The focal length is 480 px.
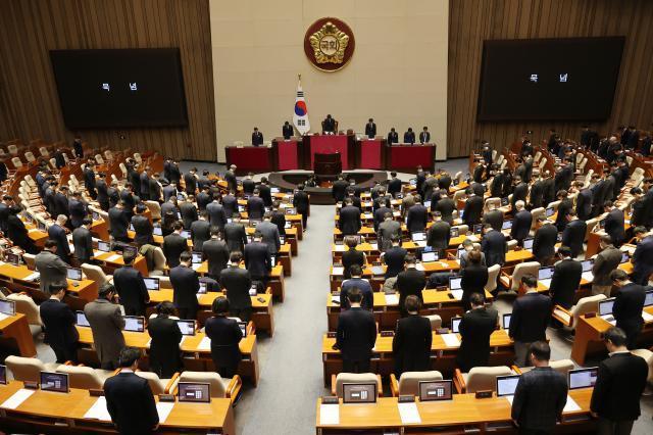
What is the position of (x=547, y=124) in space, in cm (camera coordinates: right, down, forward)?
(925, -391, 1995)

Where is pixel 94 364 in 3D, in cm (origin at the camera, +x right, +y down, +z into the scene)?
(-320, 202, 657)

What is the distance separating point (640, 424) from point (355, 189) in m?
8.41

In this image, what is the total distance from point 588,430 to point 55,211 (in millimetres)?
11935

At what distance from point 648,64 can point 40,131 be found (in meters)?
25.5

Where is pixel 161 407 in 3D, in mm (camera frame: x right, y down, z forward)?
(-1641, 1895, 4746)

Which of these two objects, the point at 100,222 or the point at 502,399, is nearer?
the point at 502,399

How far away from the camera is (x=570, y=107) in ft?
62.9

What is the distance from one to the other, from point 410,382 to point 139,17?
1968 cm

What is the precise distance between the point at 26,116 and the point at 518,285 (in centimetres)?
2186

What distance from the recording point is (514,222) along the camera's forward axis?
9.28 m

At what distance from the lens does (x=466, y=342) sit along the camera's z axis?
5578 mm

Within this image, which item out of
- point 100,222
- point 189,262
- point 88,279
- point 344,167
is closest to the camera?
point 189,262

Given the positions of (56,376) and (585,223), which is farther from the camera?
(585,223)

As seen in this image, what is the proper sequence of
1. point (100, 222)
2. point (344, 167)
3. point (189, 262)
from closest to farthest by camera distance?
point (189, 262) < point (100, 222) < point (344, 167)

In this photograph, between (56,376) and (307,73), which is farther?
(307,73)

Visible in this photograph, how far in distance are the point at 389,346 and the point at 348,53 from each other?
1546cm

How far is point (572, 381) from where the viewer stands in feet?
15.7

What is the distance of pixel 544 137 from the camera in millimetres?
20234

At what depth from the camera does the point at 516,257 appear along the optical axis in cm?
861

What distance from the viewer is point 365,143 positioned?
1795cm

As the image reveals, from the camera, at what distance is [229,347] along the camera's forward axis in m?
5.62

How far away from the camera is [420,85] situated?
1931 centimetres
